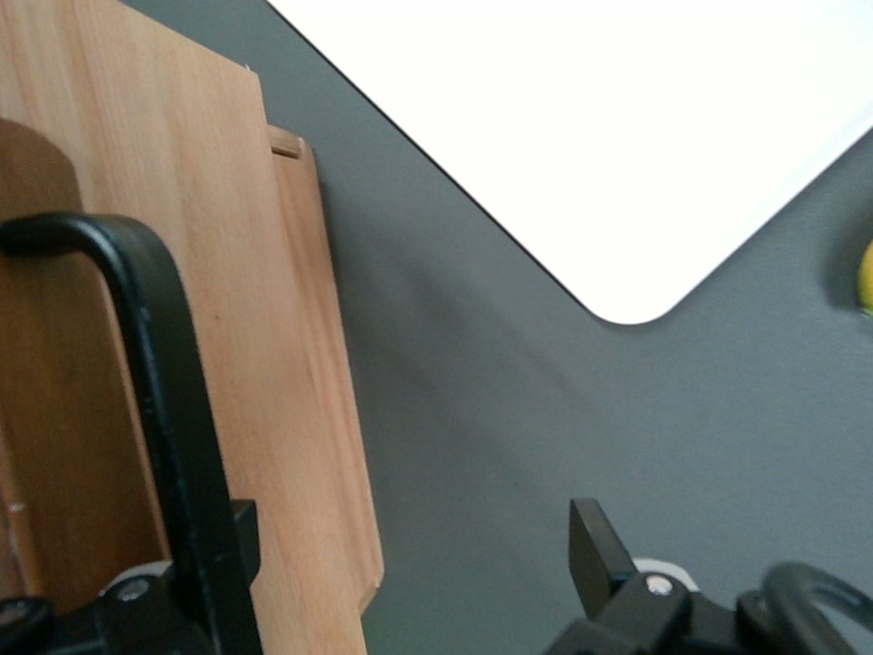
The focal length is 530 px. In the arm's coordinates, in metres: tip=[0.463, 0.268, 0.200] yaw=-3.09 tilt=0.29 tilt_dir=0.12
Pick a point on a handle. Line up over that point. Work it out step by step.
Handle: at (158, 396)
Where the gripper would land: (519, 358)
Gap right in the image ≈ -0.031 m
Gap up in the image ≈ 0.049 m (measured parallel to the ground, though from here the point appears below the landing spot)
Image right, in the arm's axes = (cos(yaw), sin(yaw)) = (cos(-3.09), sin(-3.09)) = (-0.999, -0.052)
Image up, in the arm's axes = (-sin(yaw), cos(yaw)) = (0.052, -0.999)
Move = gap right · image right + gap up · image up = -0.031 · (-0.999, -0.052) + 0.049 · (0.052, -0.999) = (0.034, -0.047) m
Target = tip + move = (0.463, 0.268) + (0.034, -0.047) = (0.497, 0.221) m
Distance to move = √(0.034² + (-0.047)²) = 0.058 m
Lined up before the move (within 0.02 m)? 0.058 ≥ 0.02, so no
